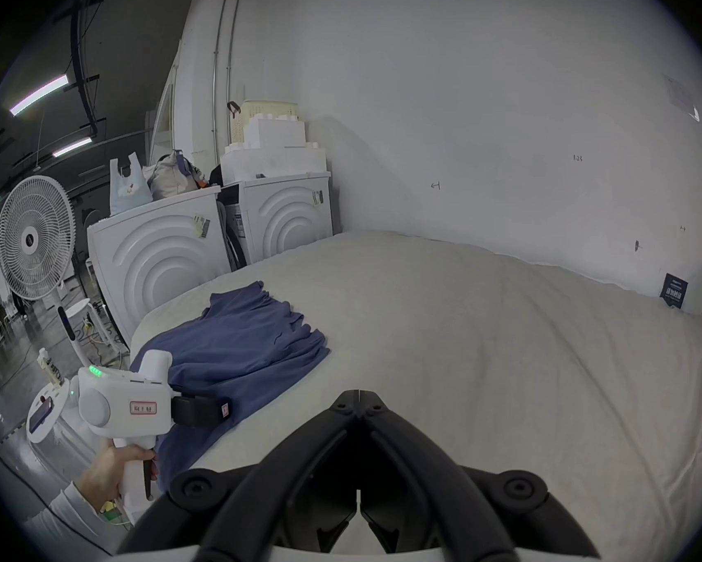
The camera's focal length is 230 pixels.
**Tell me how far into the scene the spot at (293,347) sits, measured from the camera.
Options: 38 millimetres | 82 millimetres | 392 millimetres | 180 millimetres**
392 millimetres

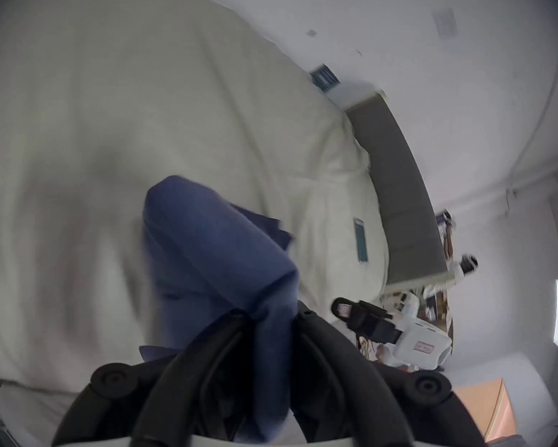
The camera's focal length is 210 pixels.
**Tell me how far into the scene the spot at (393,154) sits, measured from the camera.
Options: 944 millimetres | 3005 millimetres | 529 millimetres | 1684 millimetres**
944 millimetres

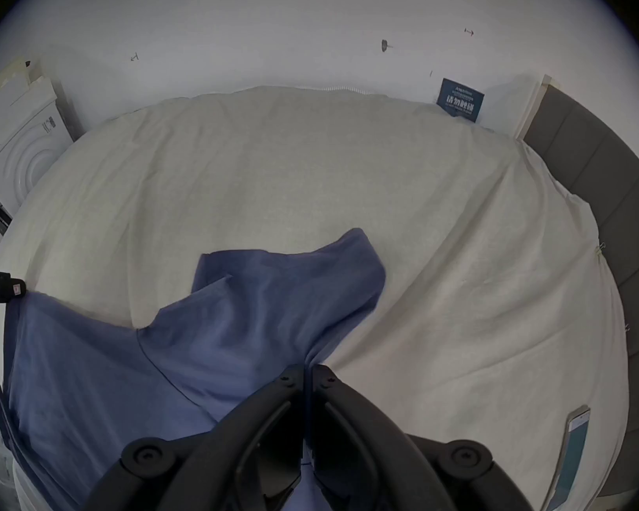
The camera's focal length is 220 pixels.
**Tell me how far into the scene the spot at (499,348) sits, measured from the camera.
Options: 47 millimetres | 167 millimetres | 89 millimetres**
167 millimetres

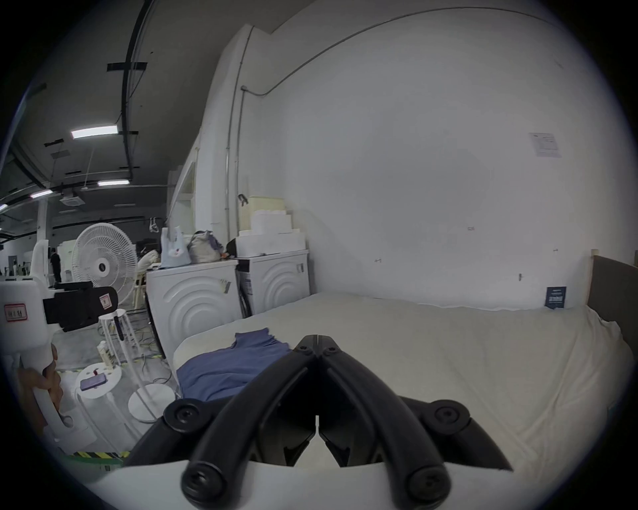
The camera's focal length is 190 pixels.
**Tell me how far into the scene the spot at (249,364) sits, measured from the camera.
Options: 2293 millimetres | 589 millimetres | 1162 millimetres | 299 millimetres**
589 millimetres

